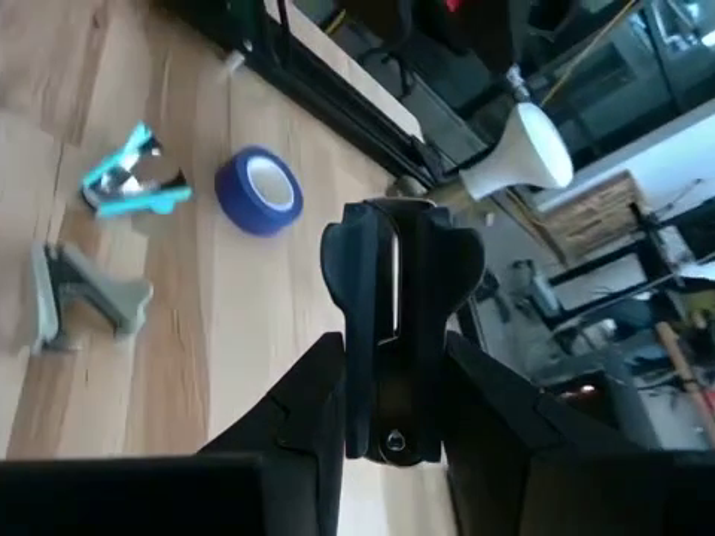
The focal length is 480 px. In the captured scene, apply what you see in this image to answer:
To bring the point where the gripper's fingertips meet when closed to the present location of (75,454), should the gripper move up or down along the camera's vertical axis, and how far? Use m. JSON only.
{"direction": "down", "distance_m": 0.058}

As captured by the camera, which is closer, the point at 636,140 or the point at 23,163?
the point at 23,163

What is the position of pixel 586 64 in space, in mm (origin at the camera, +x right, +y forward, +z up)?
(2082, 4428, 1855)

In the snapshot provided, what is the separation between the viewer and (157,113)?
1.051 feet

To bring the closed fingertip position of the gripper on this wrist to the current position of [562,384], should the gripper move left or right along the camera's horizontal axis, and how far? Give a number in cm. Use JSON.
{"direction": "right", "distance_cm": 116.7}

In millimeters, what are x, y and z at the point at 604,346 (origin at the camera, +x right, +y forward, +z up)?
(1530, 3018, -486)

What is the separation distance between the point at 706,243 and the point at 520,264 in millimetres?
1294

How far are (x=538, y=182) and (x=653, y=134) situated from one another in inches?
201.27

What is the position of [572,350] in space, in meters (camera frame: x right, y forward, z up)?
(1.528, 3.454, -0.588)

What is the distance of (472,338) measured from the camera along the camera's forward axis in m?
0.518

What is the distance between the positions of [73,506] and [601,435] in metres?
0.060

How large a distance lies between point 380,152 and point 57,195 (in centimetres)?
37.8

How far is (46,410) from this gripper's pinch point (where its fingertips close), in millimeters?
163

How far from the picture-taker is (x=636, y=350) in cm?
289.2

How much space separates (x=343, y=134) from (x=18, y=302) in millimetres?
383

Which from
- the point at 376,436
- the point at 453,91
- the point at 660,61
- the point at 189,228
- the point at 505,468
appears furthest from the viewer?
the point at 660,61

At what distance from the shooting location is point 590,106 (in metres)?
4.680

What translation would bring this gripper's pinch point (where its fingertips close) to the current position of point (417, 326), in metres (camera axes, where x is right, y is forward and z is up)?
(0.003, -0.019, 0.008)

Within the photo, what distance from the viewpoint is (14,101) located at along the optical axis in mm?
243

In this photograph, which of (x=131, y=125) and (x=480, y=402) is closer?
(x=480, y=402)

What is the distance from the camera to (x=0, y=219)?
0.694 feet

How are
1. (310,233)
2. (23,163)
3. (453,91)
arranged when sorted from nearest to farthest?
(23,163) < (310,233) < (453,91)

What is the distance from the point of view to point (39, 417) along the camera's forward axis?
189 millimetres

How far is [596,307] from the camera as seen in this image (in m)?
3.407

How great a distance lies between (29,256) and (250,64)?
11.31 inches

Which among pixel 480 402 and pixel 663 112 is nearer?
pixel 480 402

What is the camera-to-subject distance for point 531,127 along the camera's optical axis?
0.470 m
